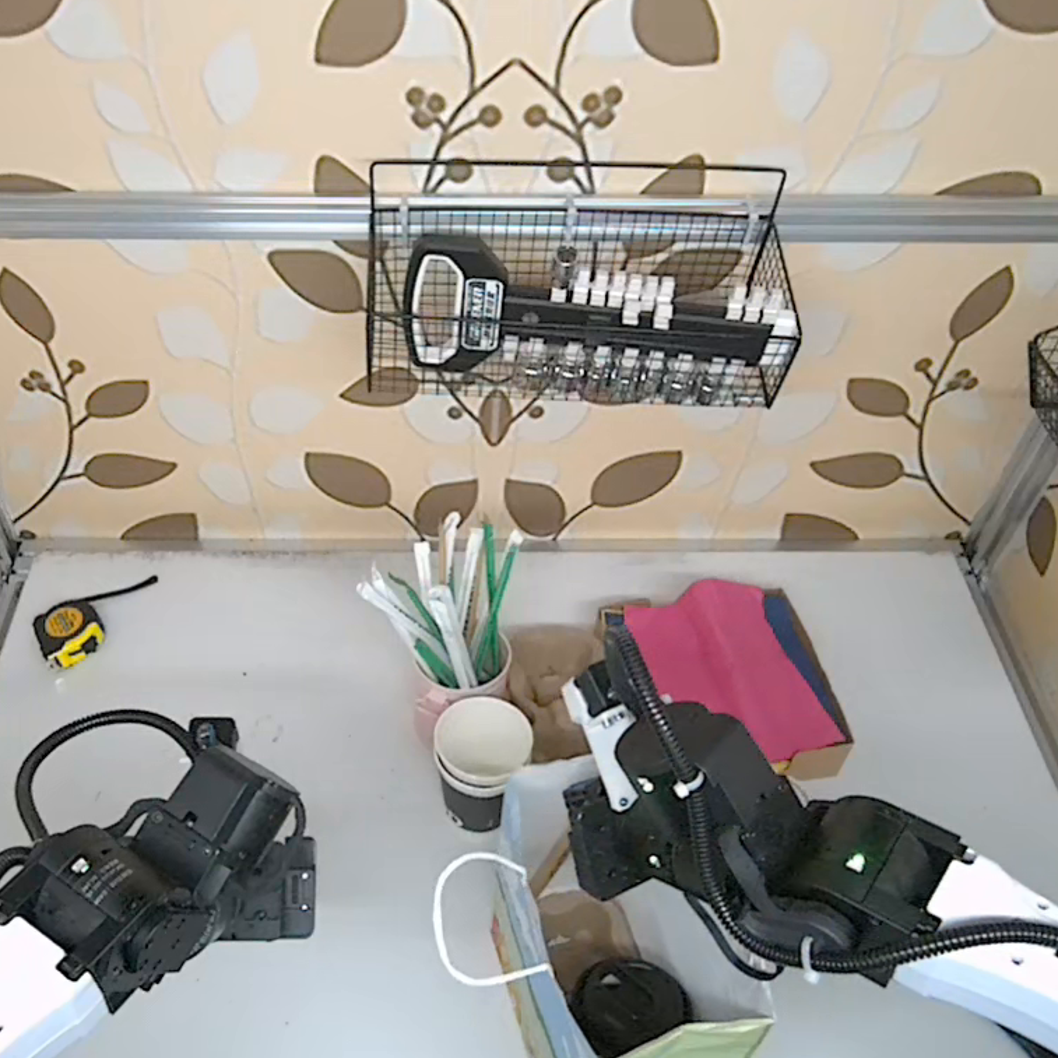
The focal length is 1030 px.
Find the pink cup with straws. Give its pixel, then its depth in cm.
(457, 649), 89.1 cm
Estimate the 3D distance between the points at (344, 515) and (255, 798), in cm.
68.9
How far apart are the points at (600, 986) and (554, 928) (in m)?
0.16
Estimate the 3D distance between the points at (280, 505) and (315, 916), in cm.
63.2
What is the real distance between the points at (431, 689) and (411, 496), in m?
0.33
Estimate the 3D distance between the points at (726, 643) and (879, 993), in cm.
55.7
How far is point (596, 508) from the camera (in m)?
1.23
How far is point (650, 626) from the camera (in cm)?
109.5
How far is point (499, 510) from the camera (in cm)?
122.8
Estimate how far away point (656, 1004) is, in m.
0.74
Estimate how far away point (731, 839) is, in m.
0.53
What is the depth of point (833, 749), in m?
0.99
